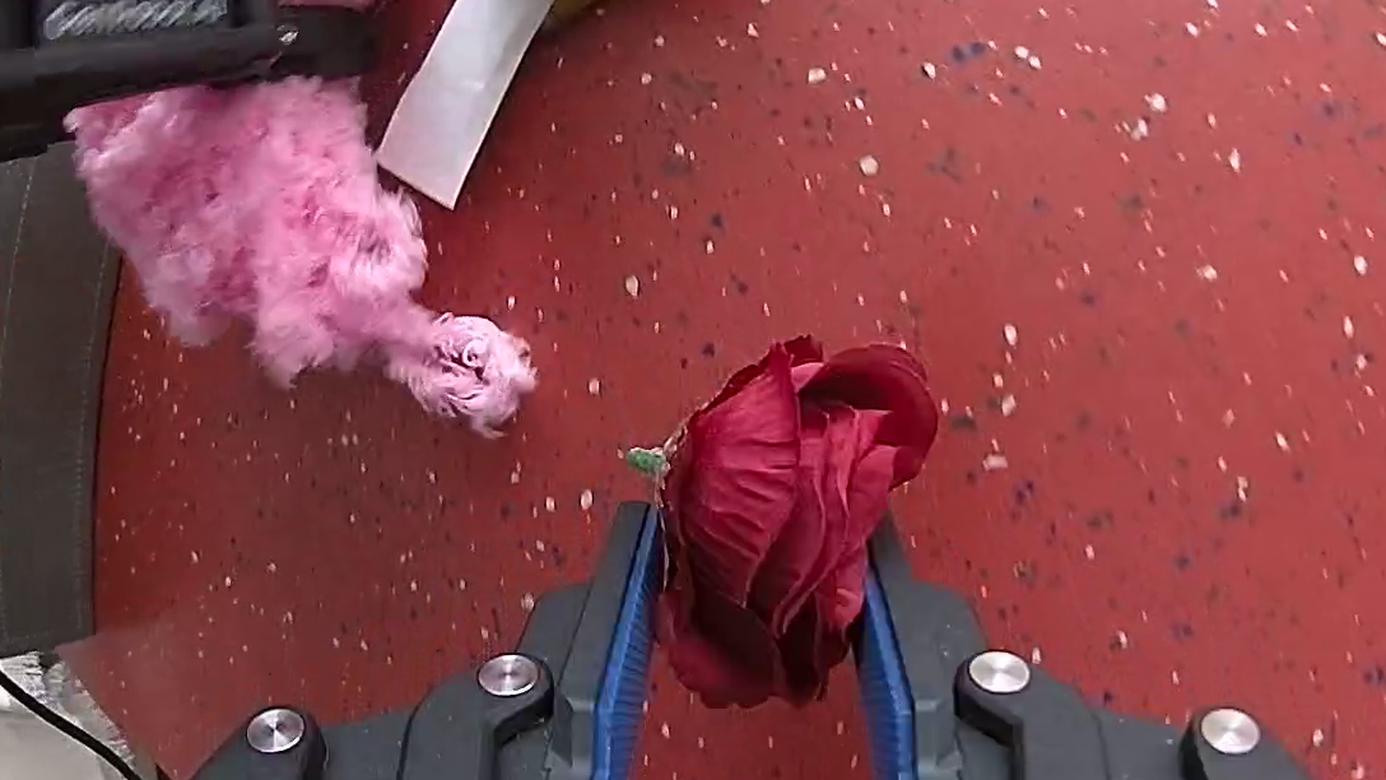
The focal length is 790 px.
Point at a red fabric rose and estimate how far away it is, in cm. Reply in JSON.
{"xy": [795, 519], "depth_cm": 9.2}
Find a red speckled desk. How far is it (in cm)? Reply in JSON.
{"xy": [1215, 35], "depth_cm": 14.0}
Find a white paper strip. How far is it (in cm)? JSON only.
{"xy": [477, 73], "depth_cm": 17.4}
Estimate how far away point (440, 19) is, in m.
0.195
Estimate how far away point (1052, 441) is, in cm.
14.9
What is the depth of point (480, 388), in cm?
16.7
